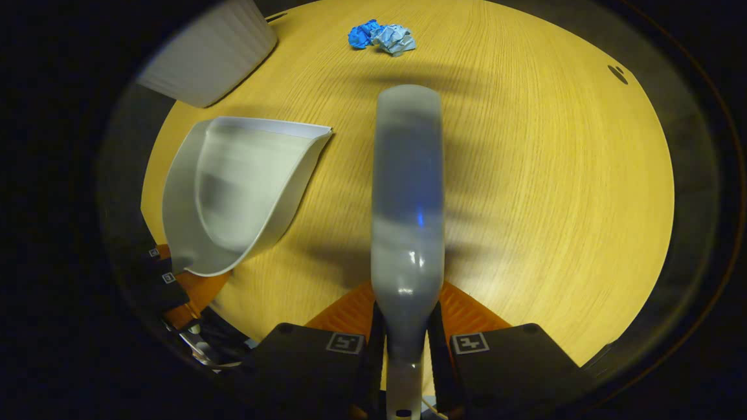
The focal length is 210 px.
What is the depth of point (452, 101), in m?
0.143
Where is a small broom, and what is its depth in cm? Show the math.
Location: (406, 203)
Opposite edges: (371, 255), (444, 255)
Apparent size = 444 − 371 = 73 px
Physical size ≈ 3.7 cm
Depth = focal length × physical size / apparent size = 210 × 3.7 / 73 = 10.6 cm
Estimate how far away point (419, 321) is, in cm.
9.3
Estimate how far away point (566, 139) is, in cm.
13.1
